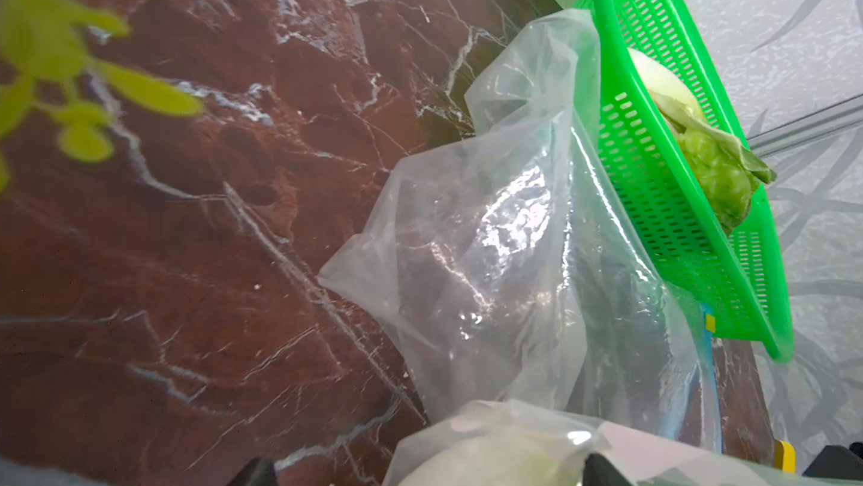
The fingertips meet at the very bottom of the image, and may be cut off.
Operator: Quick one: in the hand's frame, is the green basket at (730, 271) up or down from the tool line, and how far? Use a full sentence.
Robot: The up/down move of the end effector in its own frame that lines it up with the green basket at (730, 271) is 6.9 centimeters down.
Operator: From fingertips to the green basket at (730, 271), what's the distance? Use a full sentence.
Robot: Measured at the fingertips, my distance to the green basket is 32.0 centimeters.
